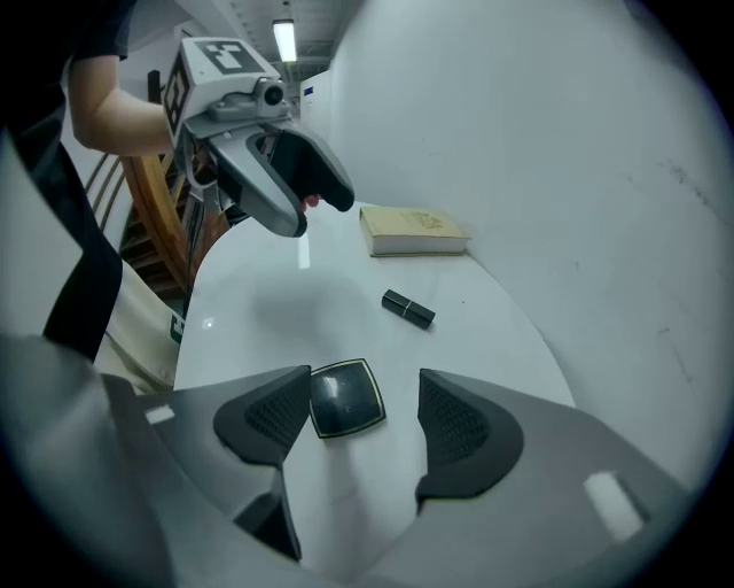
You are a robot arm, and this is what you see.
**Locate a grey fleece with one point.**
not in view

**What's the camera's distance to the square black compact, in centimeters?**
14.3 centimeters

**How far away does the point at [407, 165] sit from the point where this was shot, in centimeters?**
52.7 centimeters

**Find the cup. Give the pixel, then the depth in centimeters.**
cup not found

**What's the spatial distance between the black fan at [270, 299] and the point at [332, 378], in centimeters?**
no black fan visible

